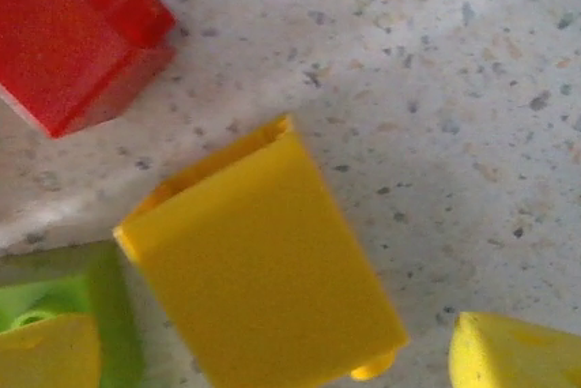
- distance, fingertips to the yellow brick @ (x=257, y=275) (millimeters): 18
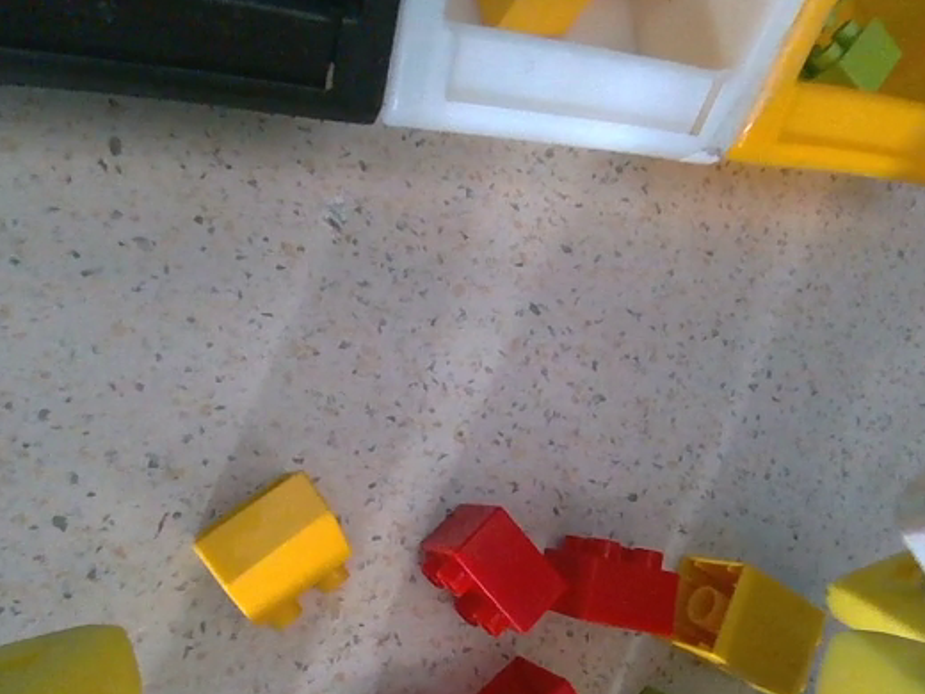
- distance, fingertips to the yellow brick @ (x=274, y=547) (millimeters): 90
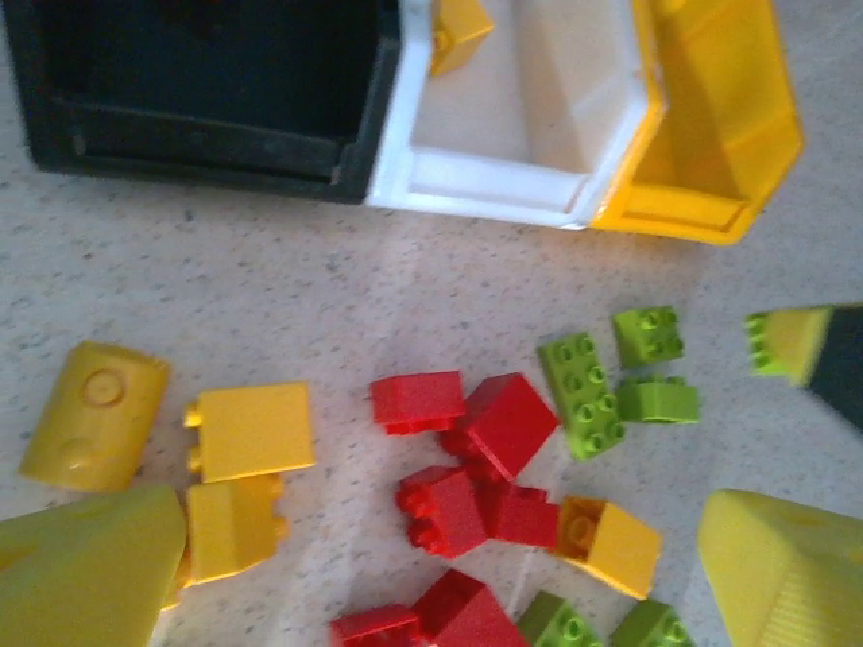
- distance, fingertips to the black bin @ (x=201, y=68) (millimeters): 230
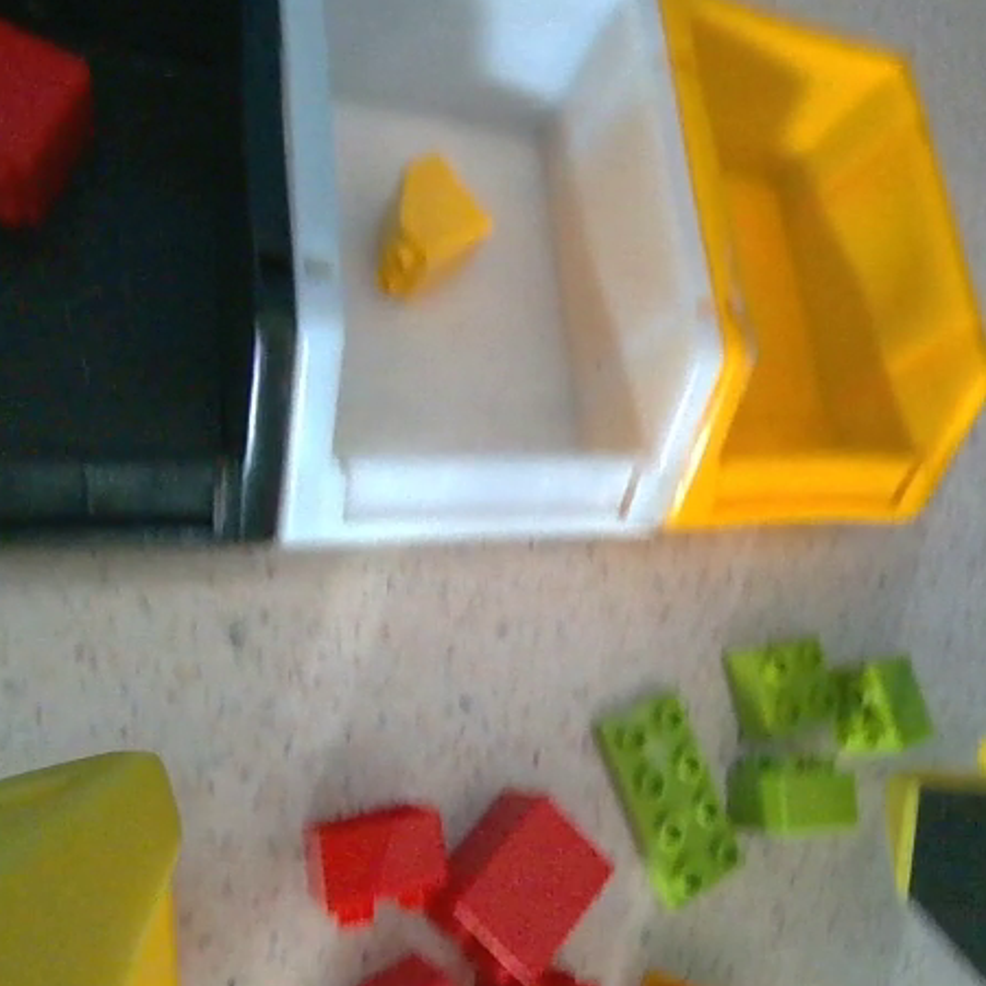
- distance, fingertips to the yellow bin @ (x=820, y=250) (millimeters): 327
